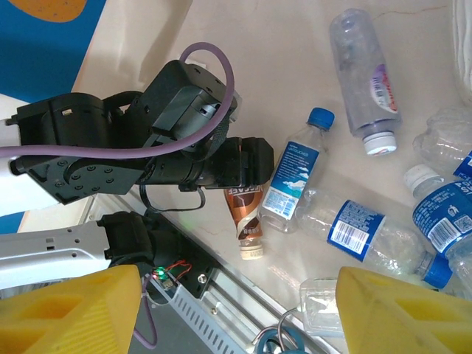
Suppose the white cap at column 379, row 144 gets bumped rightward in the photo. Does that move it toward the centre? no
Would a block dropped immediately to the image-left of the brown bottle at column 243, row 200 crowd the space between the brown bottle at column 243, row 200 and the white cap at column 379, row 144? no
